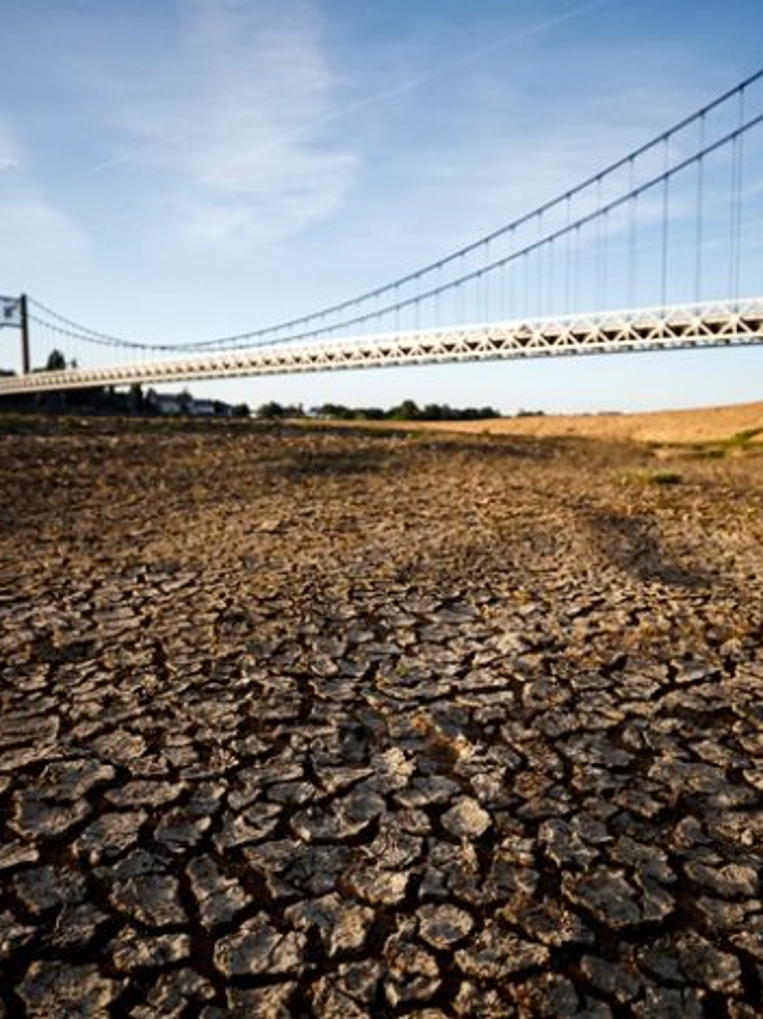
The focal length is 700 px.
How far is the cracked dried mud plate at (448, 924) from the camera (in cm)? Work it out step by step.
Edges: (417, 925), (473, 925)
Actual span ≈ 15.7 cm
Span in pixels = 473 - 417 = 56 px
Depth = focal length × actual span / span in pixels = 700 × 15.7 / 56 = 196.2 cm
